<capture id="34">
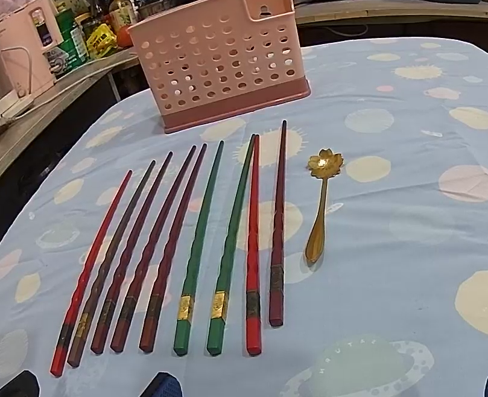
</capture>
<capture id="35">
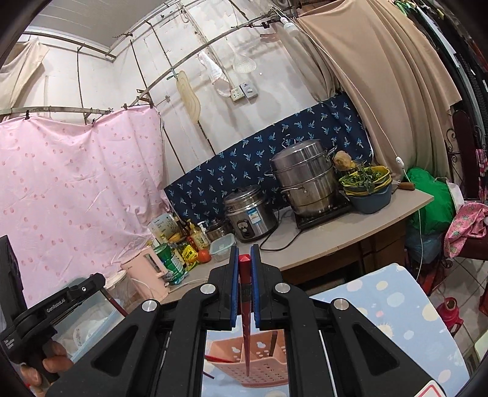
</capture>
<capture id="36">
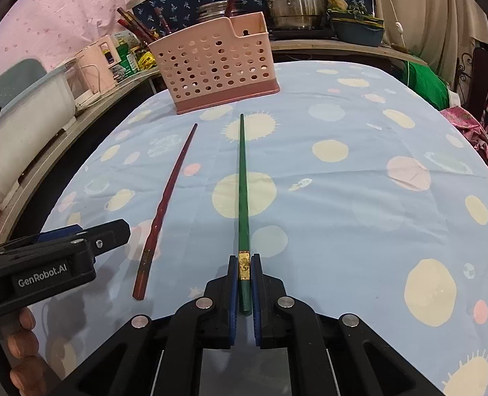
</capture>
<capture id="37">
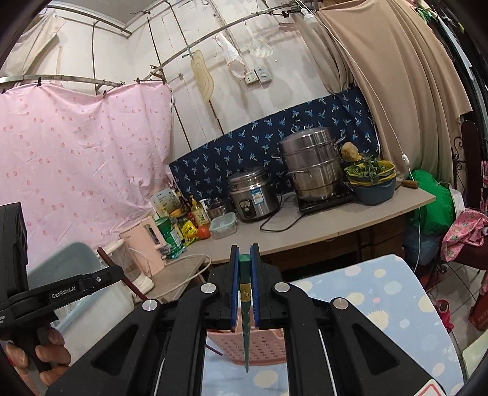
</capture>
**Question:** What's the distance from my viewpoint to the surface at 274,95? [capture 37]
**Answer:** 1.115 metres

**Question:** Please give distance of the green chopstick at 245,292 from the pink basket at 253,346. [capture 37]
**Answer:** 0.256 metres

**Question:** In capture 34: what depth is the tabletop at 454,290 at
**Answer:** 0.172 metres

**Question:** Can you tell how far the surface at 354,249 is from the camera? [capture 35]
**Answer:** 0.718 metres

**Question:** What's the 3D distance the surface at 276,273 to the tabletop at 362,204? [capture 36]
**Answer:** 0.081 metres

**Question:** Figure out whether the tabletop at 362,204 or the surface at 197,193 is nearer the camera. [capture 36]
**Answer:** the tabletop at 362,204

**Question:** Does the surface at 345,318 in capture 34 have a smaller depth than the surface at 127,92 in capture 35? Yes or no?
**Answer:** yes

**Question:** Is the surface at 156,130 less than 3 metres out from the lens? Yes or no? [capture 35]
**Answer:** yes

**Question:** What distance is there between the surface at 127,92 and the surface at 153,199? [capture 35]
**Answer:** 1.058 metres

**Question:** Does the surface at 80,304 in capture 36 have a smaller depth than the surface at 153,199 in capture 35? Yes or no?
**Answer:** yes

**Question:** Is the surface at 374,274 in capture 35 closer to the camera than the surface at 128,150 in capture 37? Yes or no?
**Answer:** yes

